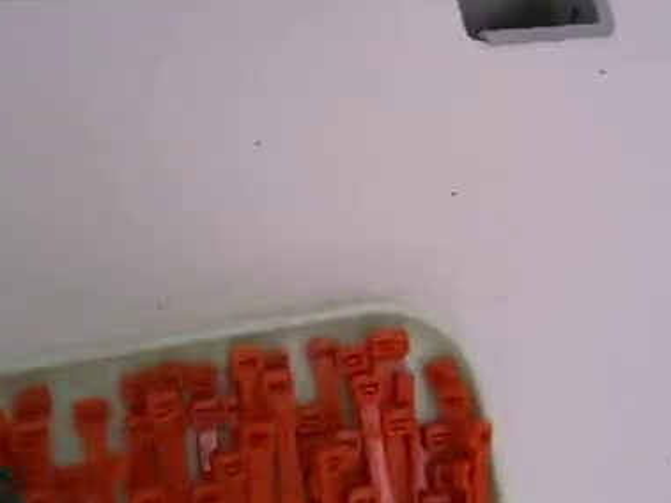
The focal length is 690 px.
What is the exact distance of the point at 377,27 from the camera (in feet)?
0.839

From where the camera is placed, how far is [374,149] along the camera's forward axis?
0.803 feet

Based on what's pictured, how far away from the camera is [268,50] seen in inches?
9.62

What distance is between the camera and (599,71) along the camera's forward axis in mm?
273

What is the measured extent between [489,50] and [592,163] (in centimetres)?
5.9

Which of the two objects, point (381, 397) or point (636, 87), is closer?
point (381, 397)

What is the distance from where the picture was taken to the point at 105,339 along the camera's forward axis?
210 millimetres

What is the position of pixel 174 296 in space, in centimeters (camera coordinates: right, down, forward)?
(-5.0, 1.4, 21.9)

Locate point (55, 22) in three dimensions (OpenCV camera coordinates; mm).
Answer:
(-93, -76, 230)

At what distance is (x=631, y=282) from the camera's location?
0.839 feet

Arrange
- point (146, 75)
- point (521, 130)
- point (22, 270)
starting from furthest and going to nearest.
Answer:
point (521, 130), point (146, 75), point (22, 270)

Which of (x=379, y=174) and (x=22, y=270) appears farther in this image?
(x=379, y=174)

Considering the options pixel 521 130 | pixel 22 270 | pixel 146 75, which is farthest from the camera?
pixel 521 130

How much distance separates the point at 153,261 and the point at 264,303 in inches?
1.48

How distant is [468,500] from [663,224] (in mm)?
134

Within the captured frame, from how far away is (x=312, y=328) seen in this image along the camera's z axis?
0.220 metres

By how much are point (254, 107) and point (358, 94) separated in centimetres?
3.8

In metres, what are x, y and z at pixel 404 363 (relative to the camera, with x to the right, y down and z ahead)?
(0.023, 0.036, 0.224)

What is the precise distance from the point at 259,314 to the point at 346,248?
37mm

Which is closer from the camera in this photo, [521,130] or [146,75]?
[146,75]

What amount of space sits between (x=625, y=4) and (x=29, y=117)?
9.28 inches

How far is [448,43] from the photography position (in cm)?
26.1

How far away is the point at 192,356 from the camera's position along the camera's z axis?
0.692 ft
